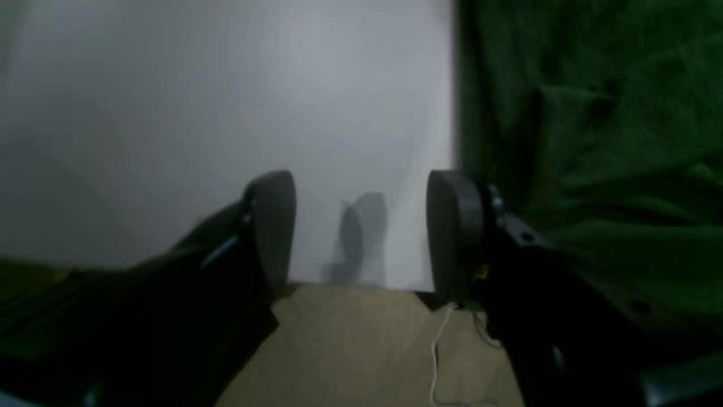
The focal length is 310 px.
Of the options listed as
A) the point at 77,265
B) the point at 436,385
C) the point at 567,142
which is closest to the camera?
the point at 567,142

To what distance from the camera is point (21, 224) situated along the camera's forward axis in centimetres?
18.8

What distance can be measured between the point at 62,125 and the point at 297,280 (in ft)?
0.54

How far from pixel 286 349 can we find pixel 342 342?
0.677 feet

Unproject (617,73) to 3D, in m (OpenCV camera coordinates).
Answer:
(0.122, -0.065, 0.148)

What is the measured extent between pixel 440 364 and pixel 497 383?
0.21 meters

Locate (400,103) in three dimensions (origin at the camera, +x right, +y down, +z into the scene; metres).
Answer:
(0.017, -0.054, 0.161)

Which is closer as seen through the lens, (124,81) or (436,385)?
(124,81)

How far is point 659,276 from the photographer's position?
170mm

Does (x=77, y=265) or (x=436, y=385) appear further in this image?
(x=436, y=385)

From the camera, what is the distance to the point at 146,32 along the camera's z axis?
0.16 metres

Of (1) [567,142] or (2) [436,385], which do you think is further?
(2) [436,385]

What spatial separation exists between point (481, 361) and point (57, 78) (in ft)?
3.92

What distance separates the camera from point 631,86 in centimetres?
14.7

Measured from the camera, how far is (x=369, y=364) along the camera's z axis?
42.39 inches

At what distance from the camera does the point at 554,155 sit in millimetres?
134

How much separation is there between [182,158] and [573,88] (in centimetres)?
21.1

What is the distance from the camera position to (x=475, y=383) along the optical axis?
105.5 centimetres

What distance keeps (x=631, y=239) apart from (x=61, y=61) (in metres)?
0.33

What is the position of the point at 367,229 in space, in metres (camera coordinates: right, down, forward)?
(0.000, 0.013, 0.176)

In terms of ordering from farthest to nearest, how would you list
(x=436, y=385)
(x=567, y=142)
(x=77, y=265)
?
(x=436, y=385) > (x=77, y=265) > (x=567, y=142)

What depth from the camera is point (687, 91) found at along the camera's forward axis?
0.475ft

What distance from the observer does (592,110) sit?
0.15m
